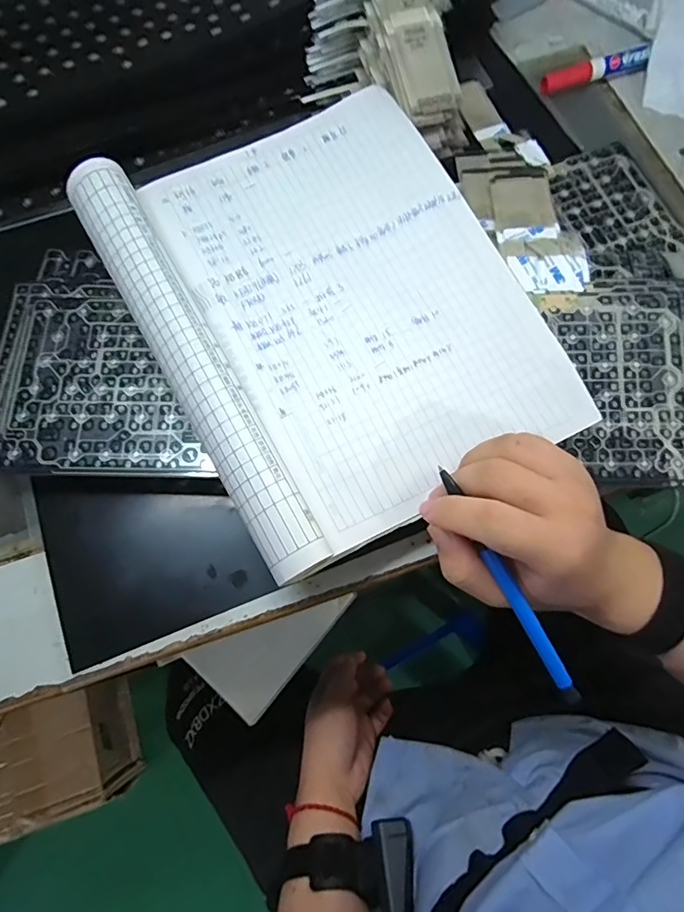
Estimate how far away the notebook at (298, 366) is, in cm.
31.1
